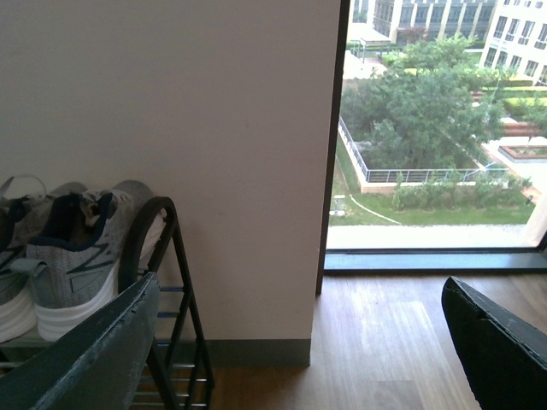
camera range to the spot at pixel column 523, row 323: 7.7 centimeters
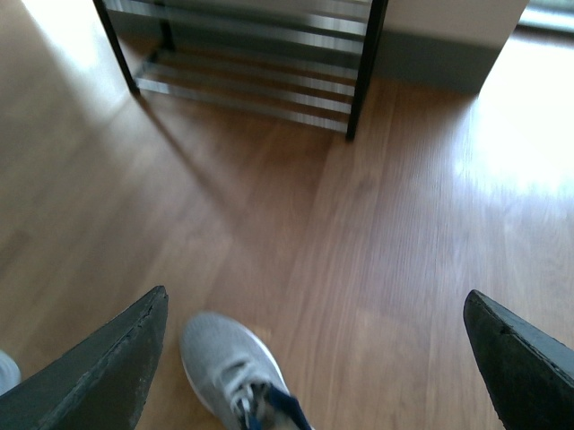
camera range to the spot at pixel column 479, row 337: 9.1 centimeters
